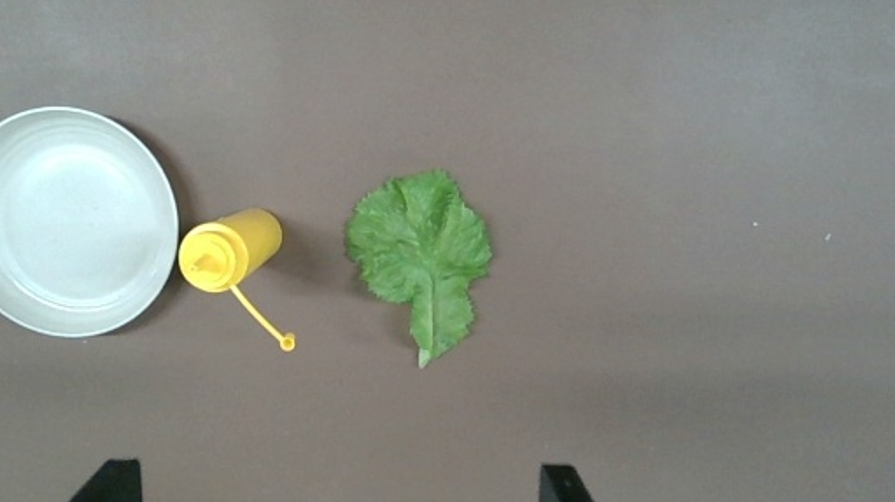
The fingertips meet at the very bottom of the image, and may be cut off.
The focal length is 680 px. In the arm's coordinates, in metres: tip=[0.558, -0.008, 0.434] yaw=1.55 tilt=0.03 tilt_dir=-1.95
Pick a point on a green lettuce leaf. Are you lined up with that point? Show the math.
Green lettuce leaf: pixel (419, 247)
Going straight down, the gripper lands at: (389, 252)
Offset right in the image ≈ 0.026 m
Offset up in the image ≈ 0.005 m
Image right, in the arm's axes = (cos(yaw), sin(yaw)) = (cos(1.55), sin(1.55)) = (0.021, 1.000)
Image up, in the arm's axes = (-sin(yaw), cos(yaw)) = (-1.000, 0.021)
Move = offset right × image right + offset up × image up = 0.026 × (0.021, 1.000) + 0.005 × (-1.000, 0.021) = (-0.004, 0.026) m
Target = tip + move = (0.558, -0.008) + (-0.004, 0.026) = (0.554, 0.018) m
Length of the move = √((-0.004)² + 0.026²) = 0.026 m
Lined up (within 0.02 m)? 0.026 ≥ 0.02, so no
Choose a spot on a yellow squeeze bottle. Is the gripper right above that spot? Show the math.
Yellow squeeze bottle: pixel (225, 249)
Going straight down, the gripper lands at: (389, 252)
Offset right in the image ≈ -0.104 m
Offset up in the image ≈ 0.021 m
Image right, in the arm's axes = (cos(yaw), sin(yaw)) = (cos(1.55), sin(1.55)) = (0.021, 1.000)
Image up, in the arm's axes = (-sin(yaw), cos(yaw)) = (-1.000, 0.021)
Move = offset right × image right + offset up × image up = -0.104 × (0.021, 1.000) + 0.021 × (-1.000, 0.021) = (-0.023, -0.104) m
Target = tip + move = (0.558, -0.008) + (-0.023, -0.104) = (0.535, -0.112) m
Length of the move = √((-0.023)² + (-0.104)²) = 0.107 m
Lined up (within 0.02 m)? 0.107 ≥ 0.02, so no
